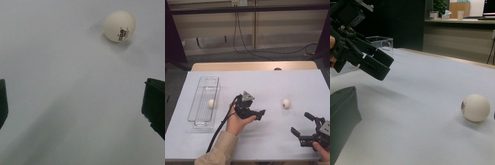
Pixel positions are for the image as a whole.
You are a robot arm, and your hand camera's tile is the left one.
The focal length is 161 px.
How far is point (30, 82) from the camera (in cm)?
16.9
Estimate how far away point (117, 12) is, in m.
0.199
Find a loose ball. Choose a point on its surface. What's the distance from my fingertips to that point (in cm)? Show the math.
Where the fingertips would meet: at (72, 87), depth ≈ 11.4 cm
Loose ball: at (119, 25), depth ≈ 19.3 cm
Ahead = object depth − fingertip depth = 19.3 − 11.4 = 7.9 cm
Right of the fingertips ≈ 6.4 cm
Down from the fingertips ≈ -7.0 cm
Distance = √(ahead² + right² + down²) = √(7.9² + 6.4² + (-7.0)²) = 12.3 cm
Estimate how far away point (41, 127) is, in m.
0.143
